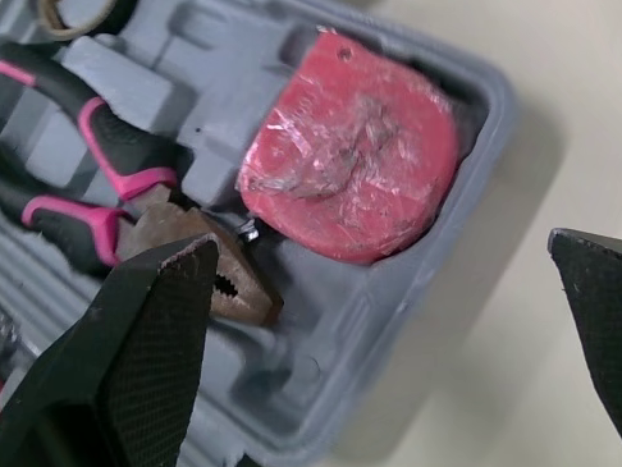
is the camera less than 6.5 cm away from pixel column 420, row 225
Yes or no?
No.
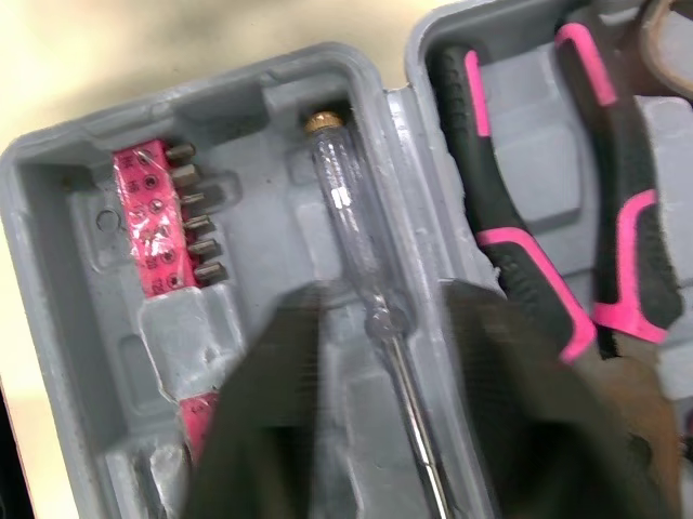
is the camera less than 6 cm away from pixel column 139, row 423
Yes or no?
No.
